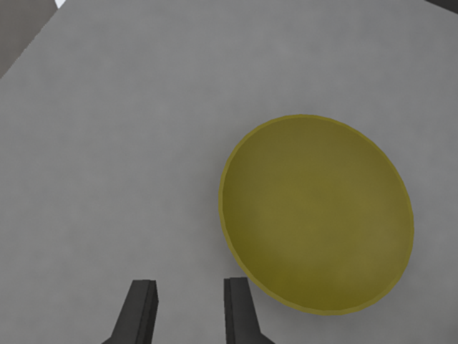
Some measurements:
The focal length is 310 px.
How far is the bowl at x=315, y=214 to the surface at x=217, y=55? Roughly 16.7cm.
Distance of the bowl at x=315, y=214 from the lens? About 24.6cm from the camera.
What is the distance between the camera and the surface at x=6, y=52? I'd estimate 53.5cm.
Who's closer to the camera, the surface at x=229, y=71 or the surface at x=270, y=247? Looks like the surface at x=270, y=247.
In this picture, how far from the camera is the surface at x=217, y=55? Roughly 28.6cm.
